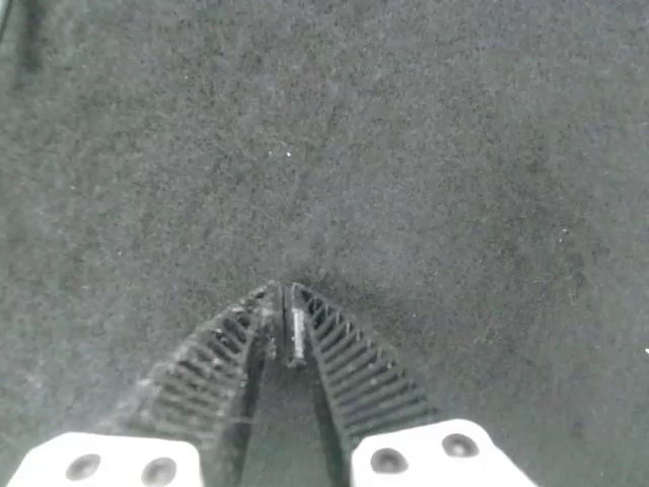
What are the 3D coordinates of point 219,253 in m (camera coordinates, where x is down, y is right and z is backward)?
(0.005, -0.028, -0.131)

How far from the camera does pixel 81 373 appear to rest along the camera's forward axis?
0.404 feet

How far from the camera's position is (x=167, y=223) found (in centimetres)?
12.8

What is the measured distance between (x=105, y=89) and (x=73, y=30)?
0.018m

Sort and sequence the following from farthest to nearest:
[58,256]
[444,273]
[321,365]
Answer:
[444,273] > [58,256] > [321,365]

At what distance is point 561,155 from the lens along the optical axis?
152 millimetres

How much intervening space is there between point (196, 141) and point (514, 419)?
0.130 m

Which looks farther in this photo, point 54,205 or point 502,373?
point 502,373

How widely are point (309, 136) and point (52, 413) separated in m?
0.103

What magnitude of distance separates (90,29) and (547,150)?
14.2 cm

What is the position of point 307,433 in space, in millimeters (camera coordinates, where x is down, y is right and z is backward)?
(57, -3, -134)

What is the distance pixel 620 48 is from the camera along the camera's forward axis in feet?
0.518

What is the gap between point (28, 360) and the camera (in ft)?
0.397

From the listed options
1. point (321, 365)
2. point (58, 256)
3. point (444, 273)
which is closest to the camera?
point (321, 365)

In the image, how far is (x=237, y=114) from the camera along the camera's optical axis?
0.133m

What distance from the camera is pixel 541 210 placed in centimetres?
15.1

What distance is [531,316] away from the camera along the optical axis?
149 millimetres

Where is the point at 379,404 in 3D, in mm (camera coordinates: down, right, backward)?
(32, 12, -88)

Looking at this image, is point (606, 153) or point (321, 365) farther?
point (606, 153)

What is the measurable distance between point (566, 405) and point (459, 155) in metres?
0.088

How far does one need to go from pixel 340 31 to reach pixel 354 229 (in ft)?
0.196

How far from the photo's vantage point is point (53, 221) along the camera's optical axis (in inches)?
4.83

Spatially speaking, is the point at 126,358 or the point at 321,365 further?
the point at 126,358
